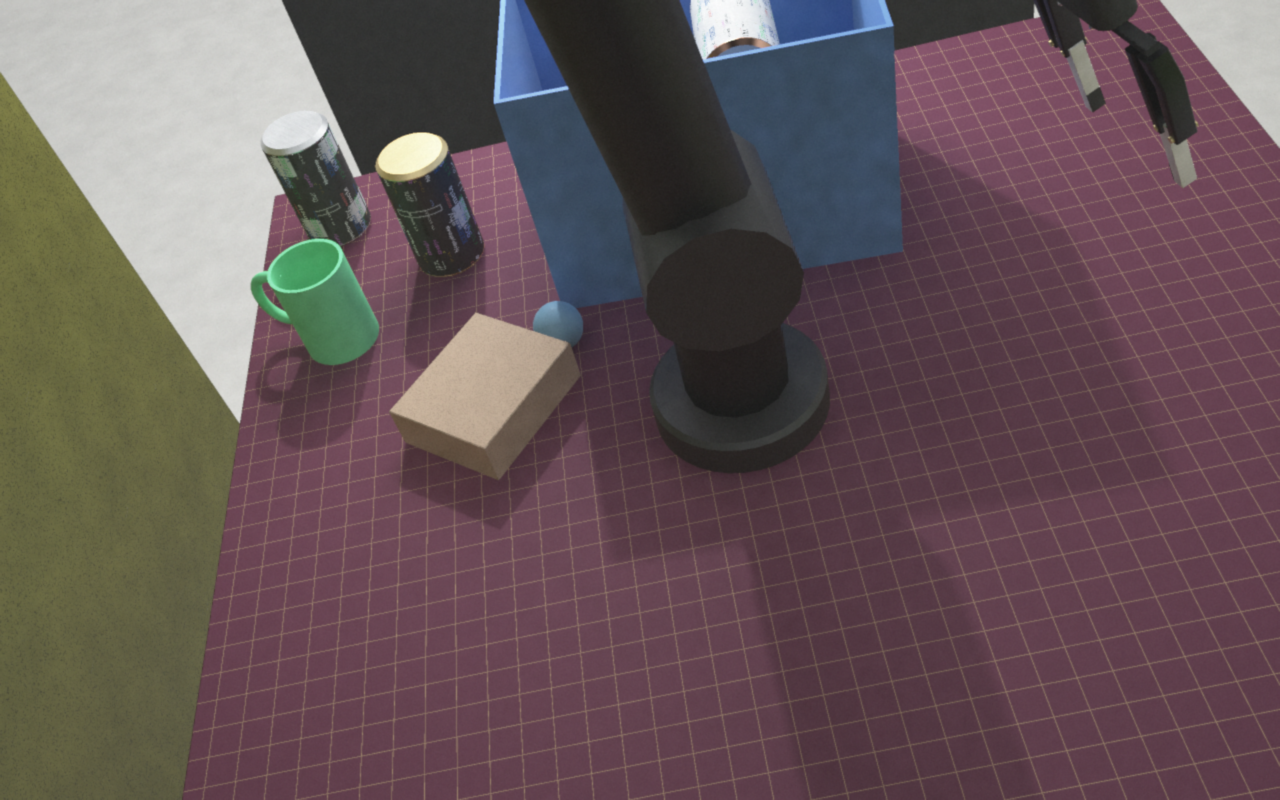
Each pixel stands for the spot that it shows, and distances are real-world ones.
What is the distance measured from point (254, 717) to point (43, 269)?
54.8 cm

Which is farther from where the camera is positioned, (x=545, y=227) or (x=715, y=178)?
(x=545, y=227)

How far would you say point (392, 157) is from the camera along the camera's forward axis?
3.479 feet

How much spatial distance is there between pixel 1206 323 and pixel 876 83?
312 mm

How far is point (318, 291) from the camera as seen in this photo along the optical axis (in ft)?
3.34

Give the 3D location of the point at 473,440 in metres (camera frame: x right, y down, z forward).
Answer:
(-0.129, 0.031, 0.929)

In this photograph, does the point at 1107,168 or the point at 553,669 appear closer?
the point at 553,669

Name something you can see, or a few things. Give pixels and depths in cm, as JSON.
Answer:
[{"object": "box", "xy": [486, 394], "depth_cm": 95.9}, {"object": "can", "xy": [430, 204], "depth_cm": 106.3}]

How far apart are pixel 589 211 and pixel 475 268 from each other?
18.5 cm

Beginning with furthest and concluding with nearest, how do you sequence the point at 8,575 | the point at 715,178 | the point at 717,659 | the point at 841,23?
the point at 841,23 > the point at 8,575 > the point at 717,659 > the point at 715,178

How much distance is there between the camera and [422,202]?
3.476 feet

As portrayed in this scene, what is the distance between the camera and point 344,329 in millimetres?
1054

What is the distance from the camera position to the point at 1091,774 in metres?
0.71

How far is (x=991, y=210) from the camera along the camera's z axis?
104.6 cm

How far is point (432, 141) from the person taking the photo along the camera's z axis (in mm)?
1065

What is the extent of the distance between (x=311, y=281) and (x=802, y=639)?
0.56 m

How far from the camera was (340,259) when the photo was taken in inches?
40.58

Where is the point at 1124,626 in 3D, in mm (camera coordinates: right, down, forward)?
(310, 145, 768)
